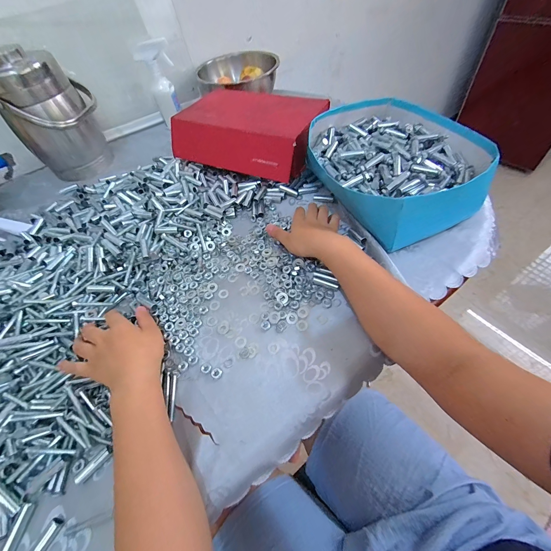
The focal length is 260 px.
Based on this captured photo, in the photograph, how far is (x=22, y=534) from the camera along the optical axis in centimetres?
26.4

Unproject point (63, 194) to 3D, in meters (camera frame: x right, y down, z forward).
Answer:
(-0.483, -0.185, 0.602)

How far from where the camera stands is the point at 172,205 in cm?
50.9

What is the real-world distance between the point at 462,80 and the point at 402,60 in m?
0.34

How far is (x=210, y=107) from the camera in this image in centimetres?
59.0

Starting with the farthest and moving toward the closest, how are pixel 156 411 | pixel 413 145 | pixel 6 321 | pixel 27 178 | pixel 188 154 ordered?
pixel 27 178, pixel 188 154, pixel 413 145, pixel 6 321, pixel 156 411

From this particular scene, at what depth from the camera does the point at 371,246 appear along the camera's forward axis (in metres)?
0.41

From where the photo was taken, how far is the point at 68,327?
393mm

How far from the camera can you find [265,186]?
20.64 inches

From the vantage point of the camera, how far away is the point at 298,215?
45.2 cm

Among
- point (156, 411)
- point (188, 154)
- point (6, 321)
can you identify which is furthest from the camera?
point (188, 154)

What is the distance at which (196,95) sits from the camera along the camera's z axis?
774 millimetres

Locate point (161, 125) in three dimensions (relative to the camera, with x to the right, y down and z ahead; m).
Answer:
(-0.325, -0.426, 0.750)

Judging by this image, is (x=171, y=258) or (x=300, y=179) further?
(x=300, y=179)

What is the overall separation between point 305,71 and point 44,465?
2023 millimetres

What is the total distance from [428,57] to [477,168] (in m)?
1.46

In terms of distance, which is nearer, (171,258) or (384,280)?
(384,280)

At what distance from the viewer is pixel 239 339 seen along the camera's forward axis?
0.36 metres

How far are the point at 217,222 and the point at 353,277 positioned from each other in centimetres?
27.5

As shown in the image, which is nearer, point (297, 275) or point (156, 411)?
point (156, 411)

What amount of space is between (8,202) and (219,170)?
508 millimetres

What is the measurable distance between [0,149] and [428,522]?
1141 mm

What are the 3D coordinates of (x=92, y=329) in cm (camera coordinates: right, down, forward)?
(-24.0, 7.1, 34.7)
